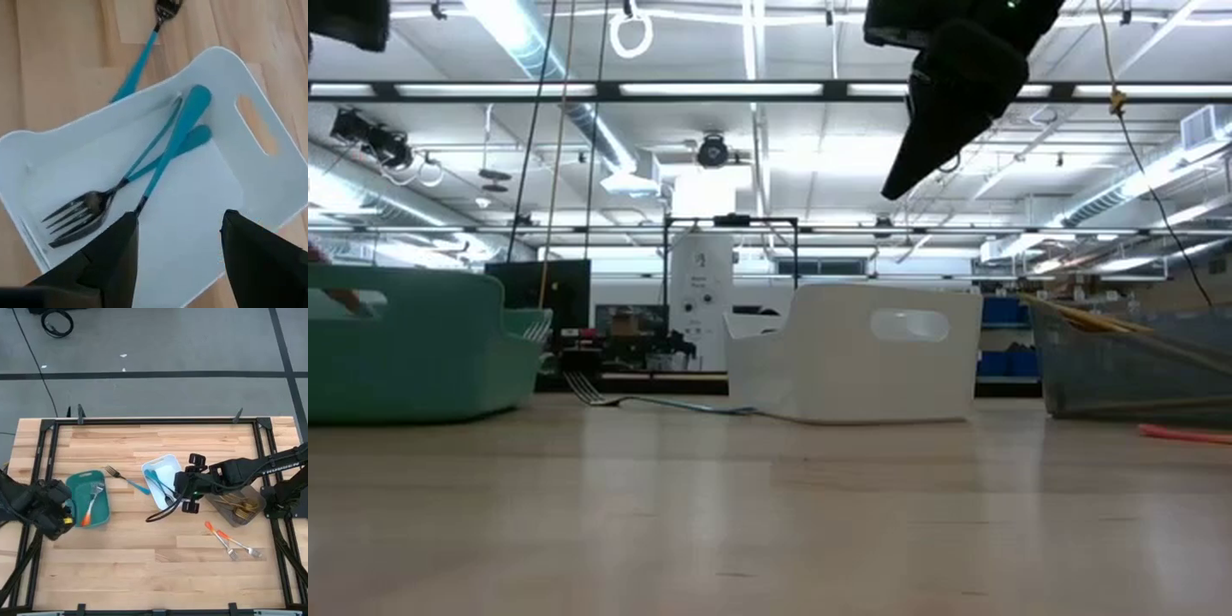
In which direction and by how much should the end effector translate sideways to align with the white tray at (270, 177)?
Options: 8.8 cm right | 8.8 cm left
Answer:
8.8 cm right
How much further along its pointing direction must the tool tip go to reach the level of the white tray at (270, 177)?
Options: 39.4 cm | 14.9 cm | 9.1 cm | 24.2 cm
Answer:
14.9 cm
